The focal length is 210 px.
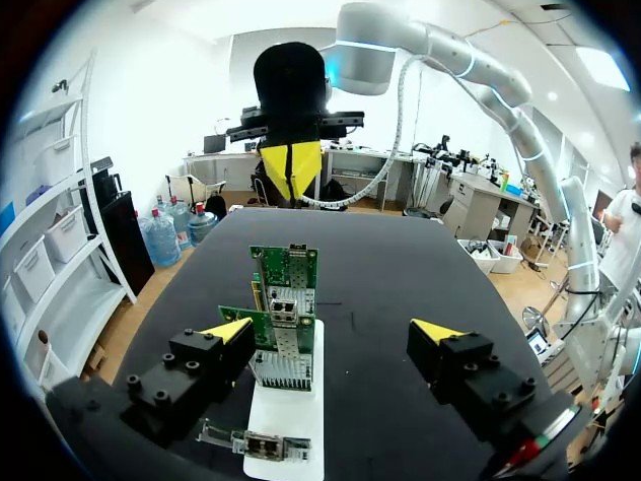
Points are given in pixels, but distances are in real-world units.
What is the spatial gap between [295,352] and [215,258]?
351 millimetres

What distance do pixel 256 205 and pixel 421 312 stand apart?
8.560 feet

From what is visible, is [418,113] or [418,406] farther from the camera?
[418,113]

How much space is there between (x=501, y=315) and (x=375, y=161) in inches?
102.95

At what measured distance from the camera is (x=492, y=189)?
154.4 centimetres

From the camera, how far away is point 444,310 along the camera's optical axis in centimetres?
31.5

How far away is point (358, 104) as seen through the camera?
232.1cm

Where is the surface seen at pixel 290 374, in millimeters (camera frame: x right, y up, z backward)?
(-28, -118, -161)

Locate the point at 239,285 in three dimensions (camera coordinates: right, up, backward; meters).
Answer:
(-0.144, -0.080, -0.356)

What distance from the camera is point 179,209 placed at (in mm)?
1588

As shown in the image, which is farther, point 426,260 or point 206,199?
point 206,199

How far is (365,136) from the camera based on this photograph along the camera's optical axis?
252.2 cm

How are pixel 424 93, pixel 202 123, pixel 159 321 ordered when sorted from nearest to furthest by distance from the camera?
pixel 159 321 → pixel 424 93 → pixel 202 123

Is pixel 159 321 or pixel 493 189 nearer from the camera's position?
pixel 159 321

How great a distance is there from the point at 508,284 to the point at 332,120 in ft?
7.285

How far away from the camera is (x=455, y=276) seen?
1.285ft

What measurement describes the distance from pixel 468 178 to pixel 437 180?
0.363 meters

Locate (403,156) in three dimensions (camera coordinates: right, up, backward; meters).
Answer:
(0.993, 1.024, -2.315)

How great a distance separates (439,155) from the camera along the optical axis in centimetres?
174.2

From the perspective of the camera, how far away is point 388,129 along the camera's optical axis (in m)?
2.443

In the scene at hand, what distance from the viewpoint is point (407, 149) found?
8.274 ft

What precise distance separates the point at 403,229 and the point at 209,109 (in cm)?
325.4

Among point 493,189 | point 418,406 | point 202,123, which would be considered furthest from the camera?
point 202,123
